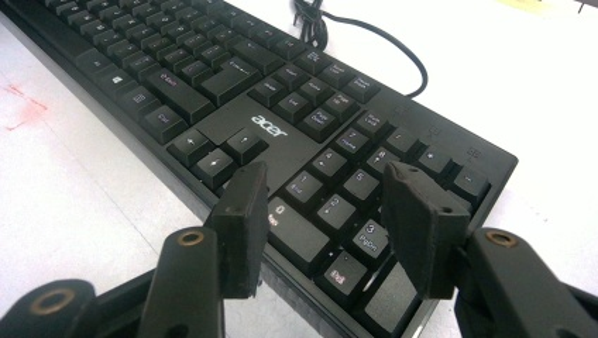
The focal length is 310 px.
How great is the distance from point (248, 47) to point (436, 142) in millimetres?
133

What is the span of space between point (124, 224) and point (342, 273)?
10.6 centimetres

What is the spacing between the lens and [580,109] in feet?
0.728

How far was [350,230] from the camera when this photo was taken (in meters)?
0.133

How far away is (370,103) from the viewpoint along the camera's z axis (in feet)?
0.591

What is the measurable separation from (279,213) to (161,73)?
0.120m

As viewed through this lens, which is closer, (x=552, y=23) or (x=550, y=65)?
(x=550, y=65)

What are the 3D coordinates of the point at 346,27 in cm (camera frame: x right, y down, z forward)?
(4.3, -12.5, 26.8)

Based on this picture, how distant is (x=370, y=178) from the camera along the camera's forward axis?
0.147 metres

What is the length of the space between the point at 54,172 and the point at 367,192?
166mm

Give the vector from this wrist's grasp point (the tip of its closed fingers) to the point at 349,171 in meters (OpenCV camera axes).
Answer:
(0.016, -0.007, 0.040)

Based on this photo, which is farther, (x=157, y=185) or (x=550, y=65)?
(x=550, y=65)

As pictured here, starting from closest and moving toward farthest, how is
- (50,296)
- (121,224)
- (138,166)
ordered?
(50,296) < (121,224) < (138,166)

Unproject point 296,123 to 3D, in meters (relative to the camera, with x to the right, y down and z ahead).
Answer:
(0.000, -0.026, 0.171)

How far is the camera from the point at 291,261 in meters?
0.126

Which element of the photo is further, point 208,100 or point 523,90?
point 523,90

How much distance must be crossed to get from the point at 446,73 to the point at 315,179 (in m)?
0.162

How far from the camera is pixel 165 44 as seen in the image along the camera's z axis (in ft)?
0.670

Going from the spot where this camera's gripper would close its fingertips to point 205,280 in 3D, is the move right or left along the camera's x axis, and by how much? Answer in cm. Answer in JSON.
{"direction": "left", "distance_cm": 2.6}

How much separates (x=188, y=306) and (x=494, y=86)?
0.261 m

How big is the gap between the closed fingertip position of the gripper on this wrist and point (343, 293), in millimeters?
40

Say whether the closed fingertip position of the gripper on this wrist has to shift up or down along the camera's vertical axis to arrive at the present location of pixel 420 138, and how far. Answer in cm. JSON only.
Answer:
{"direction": "up", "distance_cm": 2.5}

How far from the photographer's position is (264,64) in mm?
193

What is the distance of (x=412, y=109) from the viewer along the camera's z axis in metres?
0.179

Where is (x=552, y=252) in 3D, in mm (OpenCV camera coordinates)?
(127, 42, 151)

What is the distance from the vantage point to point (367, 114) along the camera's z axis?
6.69 inches

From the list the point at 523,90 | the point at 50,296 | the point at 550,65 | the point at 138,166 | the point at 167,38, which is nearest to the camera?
the point at 50,296
